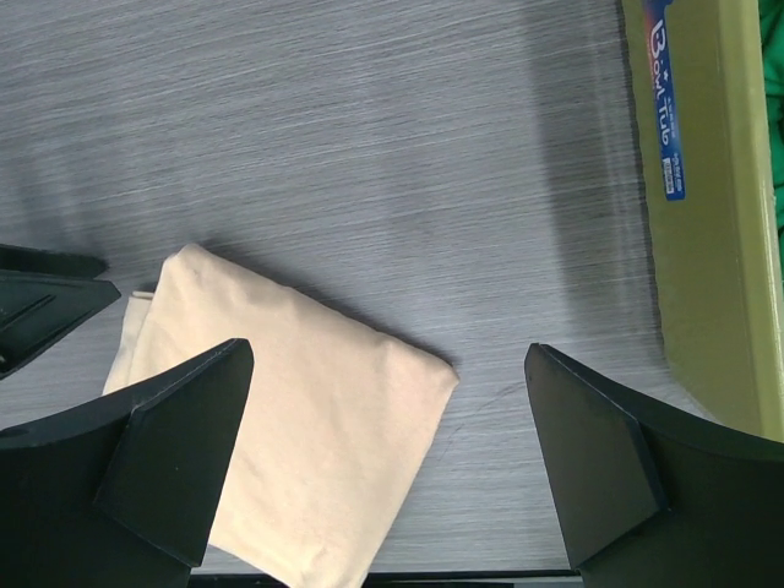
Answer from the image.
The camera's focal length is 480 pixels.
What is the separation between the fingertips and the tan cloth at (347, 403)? Around 8in.
